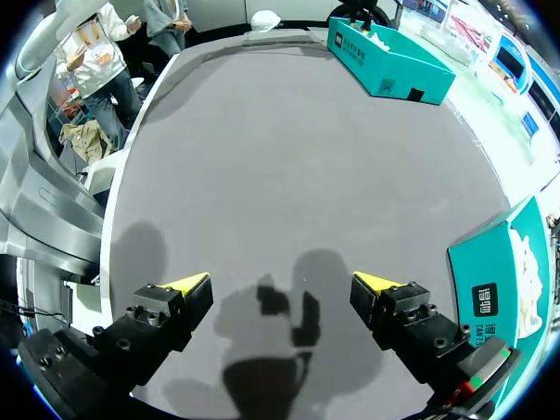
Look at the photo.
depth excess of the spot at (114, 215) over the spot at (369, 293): 0.212 m.
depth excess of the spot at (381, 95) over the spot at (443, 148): 0.058 m.
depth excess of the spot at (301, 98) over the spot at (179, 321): 0.324 m.
